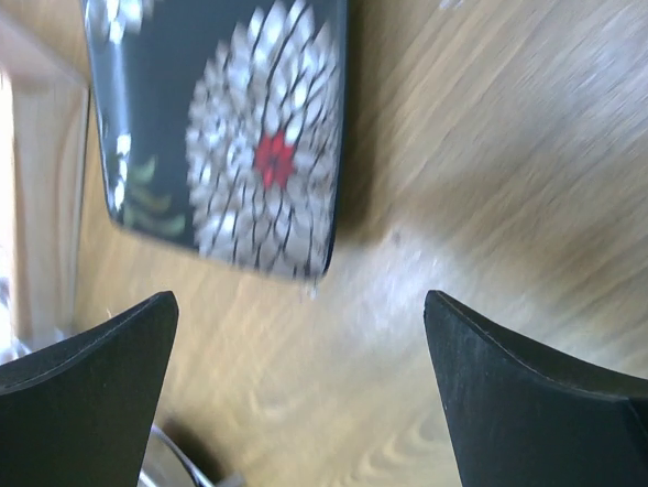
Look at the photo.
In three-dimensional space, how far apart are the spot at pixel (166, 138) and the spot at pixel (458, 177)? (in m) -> 0.175
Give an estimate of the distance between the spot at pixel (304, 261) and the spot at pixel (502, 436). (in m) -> 0.123
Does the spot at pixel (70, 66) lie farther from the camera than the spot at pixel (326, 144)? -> yes
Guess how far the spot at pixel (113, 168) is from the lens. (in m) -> 0.279
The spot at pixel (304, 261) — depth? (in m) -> 0.197
